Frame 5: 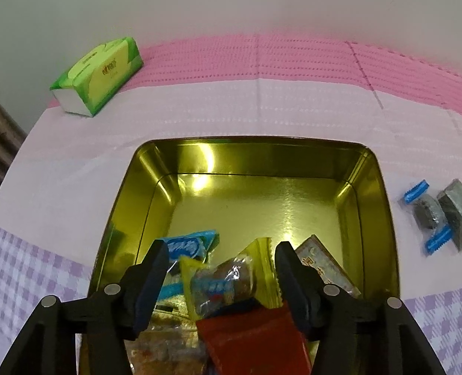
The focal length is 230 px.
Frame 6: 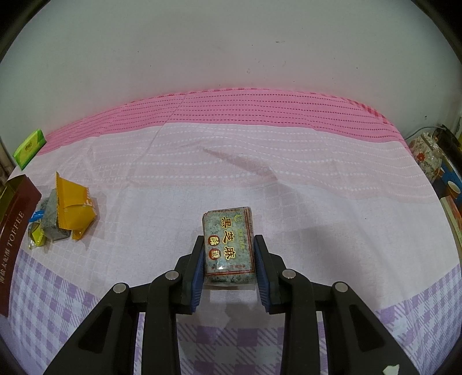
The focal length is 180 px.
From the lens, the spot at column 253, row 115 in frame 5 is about 23 cm away.
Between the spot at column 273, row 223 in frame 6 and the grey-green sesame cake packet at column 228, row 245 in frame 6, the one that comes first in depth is the grey-green sesame cake packet at column 228, row 245 in frame 6.
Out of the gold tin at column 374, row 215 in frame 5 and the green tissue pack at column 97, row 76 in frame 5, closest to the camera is the gold tin.
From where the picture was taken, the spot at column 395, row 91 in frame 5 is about 23 cm away.
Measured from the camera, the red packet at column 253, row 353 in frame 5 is 10 cm away.
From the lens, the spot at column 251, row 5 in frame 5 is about 28 cm away.
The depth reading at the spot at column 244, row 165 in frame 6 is 18 cm.
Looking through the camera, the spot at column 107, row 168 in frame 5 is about 22 cm away.
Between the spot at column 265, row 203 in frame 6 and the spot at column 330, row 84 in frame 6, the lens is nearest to the spot at column 265, row 203 in frame 6.
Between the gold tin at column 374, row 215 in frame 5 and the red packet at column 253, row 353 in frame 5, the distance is 11 cm.
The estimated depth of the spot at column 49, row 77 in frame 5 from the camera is 42 cm.
